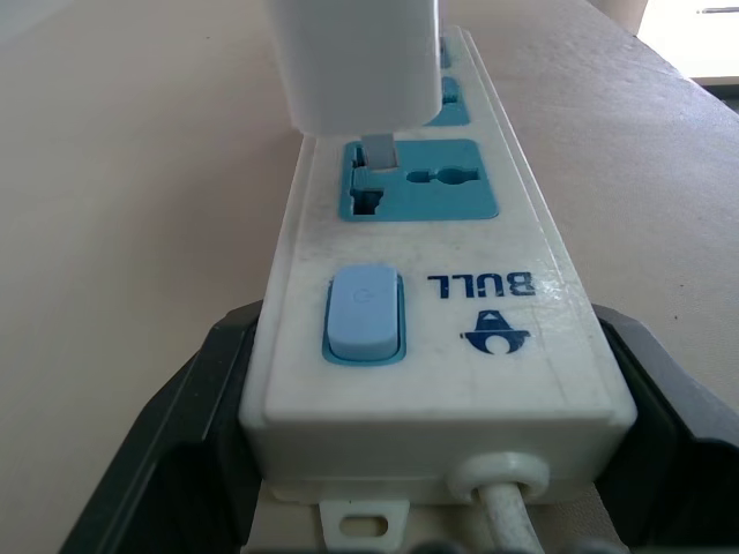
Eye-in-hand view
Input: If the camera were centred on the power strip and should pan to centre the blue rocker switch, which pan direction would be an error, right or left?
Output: Right
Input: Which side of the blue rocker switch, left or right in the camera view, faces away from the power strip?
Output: Left
